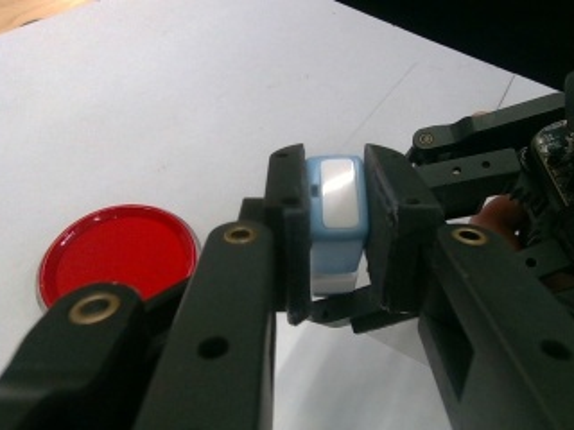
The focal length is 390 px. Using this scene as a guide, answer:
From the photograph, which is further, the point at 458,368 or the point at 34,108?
the point at 34,108

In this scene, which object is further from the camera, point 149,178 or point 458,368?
point 149,178

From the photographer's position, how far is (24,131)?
0.27 metres

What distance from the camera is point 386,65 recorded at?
0.39 metres

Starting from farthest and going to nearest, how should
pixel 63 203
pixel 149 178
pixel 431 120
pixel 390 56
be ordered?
1. pixel 390 56
2. pixel 431 120
3. pixel 149 178
4. pixel 63 203

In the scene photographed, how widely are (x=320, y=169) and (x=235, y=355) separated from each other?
0.07 metres

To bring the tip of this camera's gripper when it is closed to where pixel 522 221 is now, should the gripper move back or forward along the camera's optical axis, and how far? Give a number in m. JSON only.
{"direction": "forward", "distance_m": 0.047}

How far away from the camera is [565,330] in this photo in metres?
0.05

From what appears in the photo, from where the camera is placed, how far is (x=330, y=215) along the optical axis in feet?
0.34

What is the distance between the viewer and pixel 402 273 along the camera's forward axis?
0.287ft

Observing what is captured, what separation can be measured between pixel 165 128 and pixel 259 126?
0.07m

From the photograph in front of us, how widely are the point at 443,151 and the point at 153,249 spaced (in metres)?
0.15

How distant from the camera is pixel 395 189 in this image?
8.8 centimetres

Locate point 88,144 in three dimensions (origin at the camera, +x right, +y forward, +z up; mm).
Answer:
(-134, 270, 48)

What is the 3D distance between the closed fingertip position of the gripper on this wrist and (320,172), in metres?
0.008

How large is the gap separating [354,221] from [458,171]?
0.07 m

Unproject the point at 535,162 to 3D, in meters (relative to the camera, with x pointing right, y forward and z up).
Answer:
(0.088, 0.133, 0.019)

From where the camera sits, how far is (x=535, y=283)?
2.47 inches

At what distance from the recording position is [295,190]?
9.4cm

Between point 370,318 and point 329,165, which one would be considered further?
point 370,318

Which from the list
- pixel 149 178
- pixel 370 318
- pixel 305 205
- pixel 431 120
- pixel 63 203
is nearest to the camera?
pixel 305 205

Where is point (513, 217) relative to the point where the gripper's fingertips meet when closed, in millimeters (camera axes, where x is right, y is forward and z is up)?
(83, 47, -6)

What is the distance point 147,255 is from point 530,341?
19.1 cm

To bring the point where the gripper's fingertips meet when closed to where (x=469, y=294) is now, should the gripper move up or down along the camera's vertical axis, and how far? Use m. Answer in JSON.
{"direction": "down", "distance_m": 0.018}

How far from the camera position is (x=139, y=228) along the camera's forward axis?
219 millimetres

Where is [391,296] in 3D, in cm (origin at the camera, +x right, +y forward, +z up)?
(2.5, 9.0, -1.9)

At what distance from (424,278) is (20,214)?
23.4 cm
